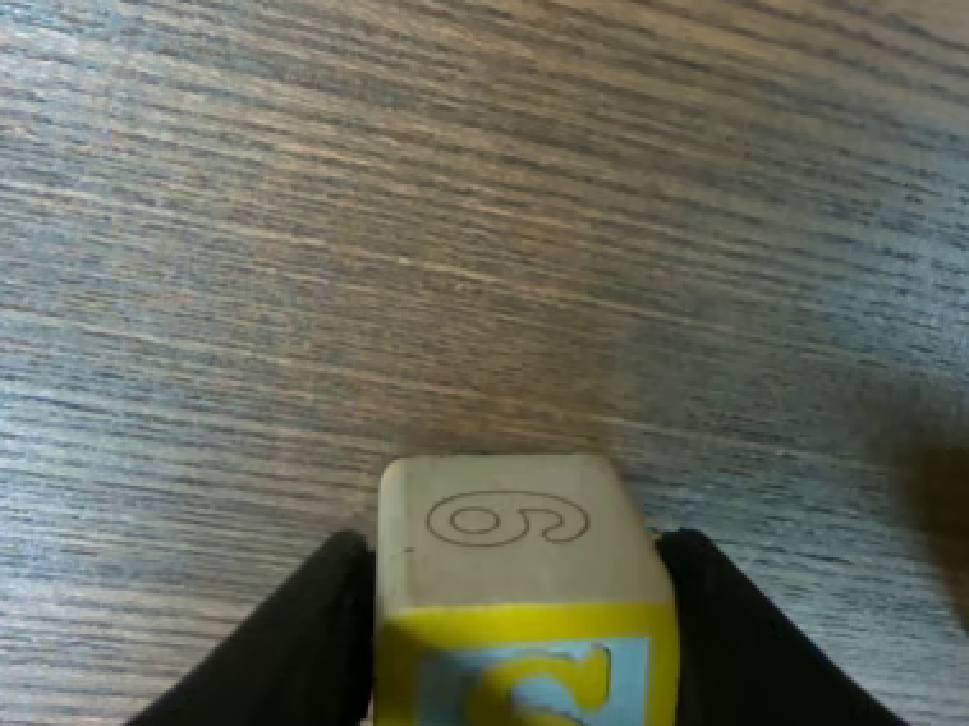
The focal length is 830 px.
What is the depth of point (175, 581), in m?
0.104
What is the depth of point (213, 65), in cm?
8.9
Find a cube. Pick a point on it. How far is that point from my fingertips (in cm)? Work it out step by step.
Where the fingertips would meet: pixel (515, 574), depth ~ 9.5 cm
Cube: pixel (530, 640), depth ~ 7.7 cm
Forward = object depth - fingertip depth = 7.7 - 9.5 = -1.8 cm
Right of the fingertips ~ 0.2 cm
Down from the fingertips ~ 0.0 cm
Total distance = sqrt(forward**2 + right**2 + down**2) = sqrt((-1.8)**2 + 0.2**2 + 0.0**2) = 1.8 cm
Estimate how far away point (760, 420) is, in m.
0.109
